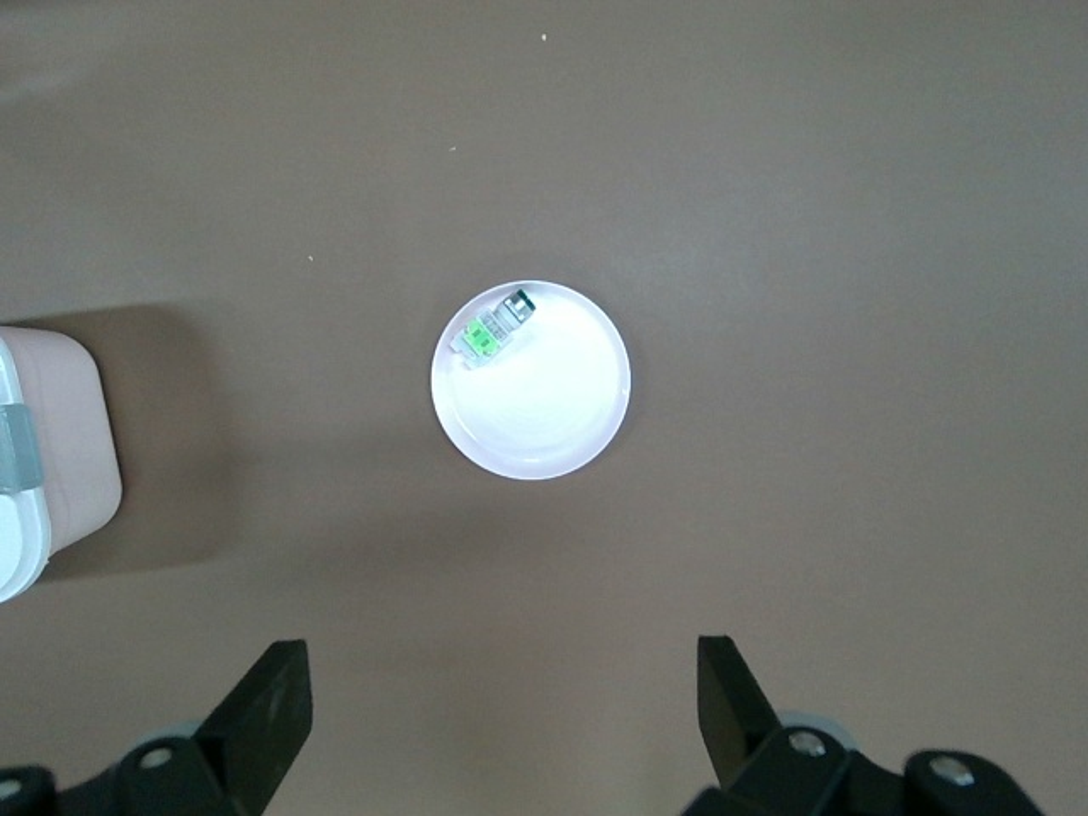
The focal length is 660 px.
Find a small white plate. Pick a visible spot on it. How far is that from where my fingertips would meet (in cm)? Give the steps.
Where the fingertips would meet: pixel (504, 650), depth ≈ 16.4 cm
Small white plate: pixel (531, 415), depth ≈ 62.7 cm
Forward = object depth - fingertip depth = 62.7 - 16.4 = 46.3 cm
Right of the fingertips ≈ -0.5 cm
Down from the fingertips ≈ -5.5 cm
Total distance = √(forward² + right² + down²) = √(46.3² + (-0.5)² + (-5.5)²) = 46.6 cm
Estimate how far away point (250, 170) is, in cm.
61.0
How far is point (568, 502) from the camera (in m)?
0.639
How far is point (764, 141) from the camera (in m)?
0.597
